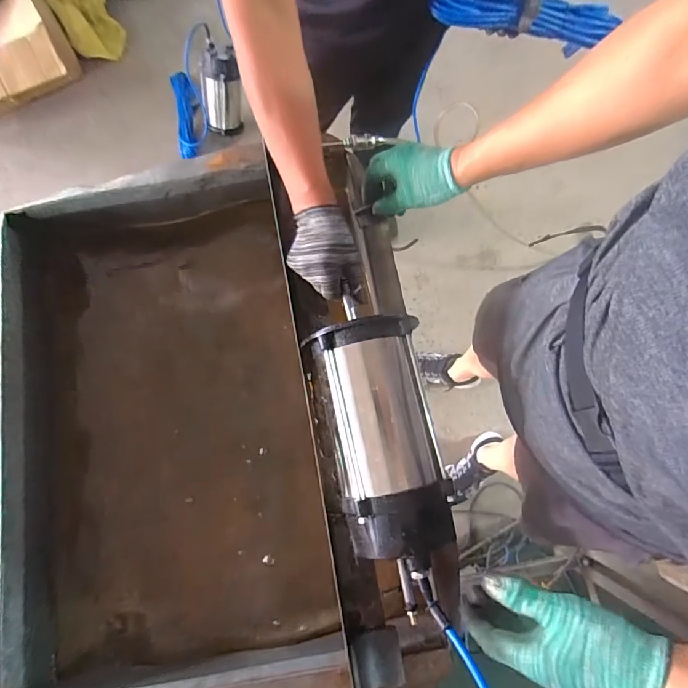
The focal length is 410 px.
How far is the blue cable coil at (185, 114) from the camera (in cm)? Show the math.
Endpoints: (181, 71), (192, 157)
Actual size ≈ 33.3 cm
Size in pixels = √((192 − 181)² + (157 − 71)²) = 87 px
Depth = focal length × actual size ÷ size in pixels = 410 × 33.3 ÷ 87 = 156.9 cm
